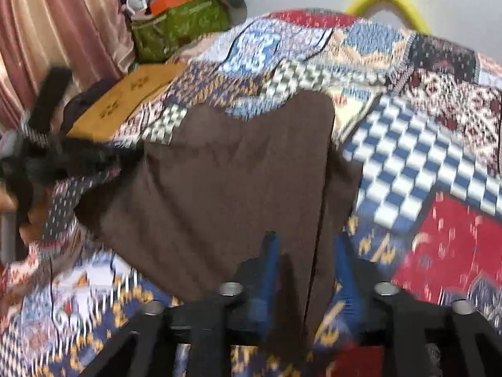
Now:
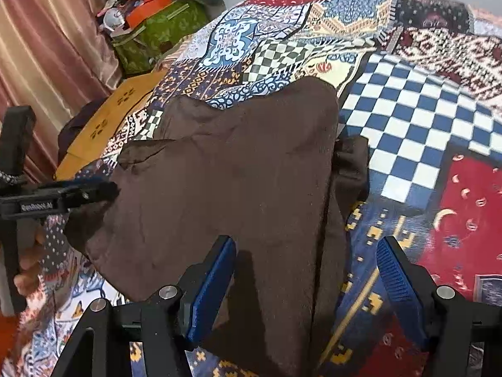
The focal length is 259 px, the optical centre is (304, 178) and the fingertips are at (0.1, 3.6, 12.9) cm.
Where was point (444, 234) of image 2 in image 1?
[419, 256]
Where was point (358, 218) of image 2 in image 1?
[353, 235]
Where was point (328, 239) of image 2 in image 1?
[322, 243]
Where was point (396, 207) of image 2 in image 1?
[384, 230]
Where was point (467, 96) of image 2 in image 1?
[457, 145]
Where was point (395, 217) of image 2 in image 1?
[381, 237]
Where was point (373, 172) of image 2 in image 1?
[368, 200]
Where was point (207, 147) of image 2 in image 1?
[221, 154]
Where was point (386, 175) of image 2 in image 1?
[379, 204]
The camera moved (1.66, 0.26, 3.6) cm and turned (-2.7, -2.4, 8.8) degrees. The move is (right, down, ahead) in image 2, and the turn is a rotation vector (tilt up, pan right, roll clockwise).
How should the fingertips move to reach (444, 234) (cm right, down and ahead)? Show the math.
Same point in image 1: (419, 256)
Lens distortion: too large to triangulate
Depth by eye ≈ 12.2 cm
Right of the camera ≈ 7.5 cm
Down from the camera ≈ 3.0 cm
Offset = (right, down, depth) - fingertips = (7.5, 3.0, 12.2) - (0.1, 3.6, 12.9) = (7.4, -0.6, -0.7) cm
If I closed now, would that point be between the fingertips? no
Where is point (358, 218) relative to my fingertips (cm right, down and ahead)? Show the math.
Same point in image 1: (353, 235)
Lens distortion: too large to triangulate
Depth by eye ≈ 14.5 cm
Right of the camera = (x - centre x) · depth / focal length = (358 - 304) · 14.5 / 259 = 3.0 cm
Down from the camera = (y - centre y) · depth / focal length = (218 - 178) · 14.5 / 259 = 2.2 cm
Offset = (right, down, depth) - fingertips = (3.0, 2.2, 14.5) - (0.1, 3.6, 12.9) = (2.9, -1.4, 1.6) cm
If I closed now, would that point be between the fingertips? no
